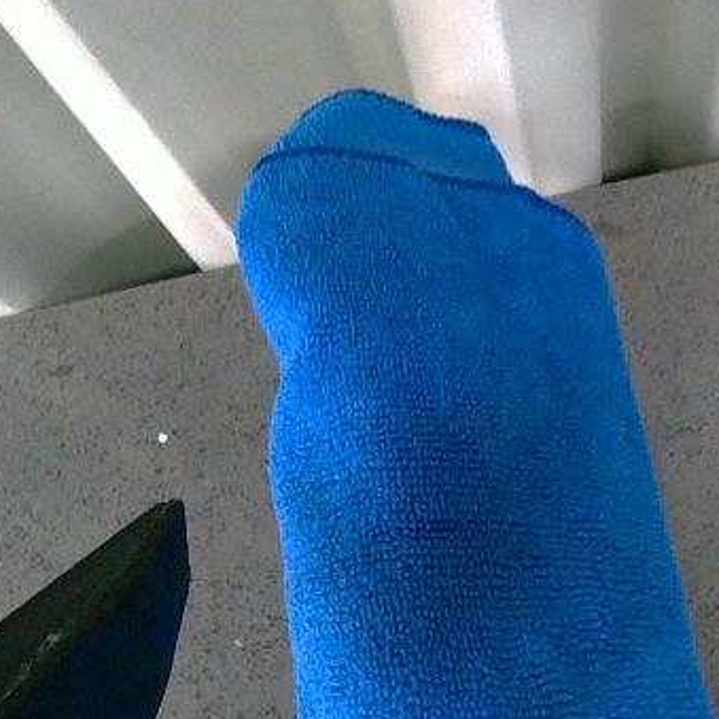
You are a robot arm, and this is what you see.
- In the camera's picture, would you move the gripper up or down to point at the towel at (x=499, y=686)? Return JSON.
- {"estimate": "down"}
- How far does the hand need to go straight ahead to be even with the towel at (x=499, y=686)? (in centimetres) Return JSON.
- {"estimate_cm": 3.3}
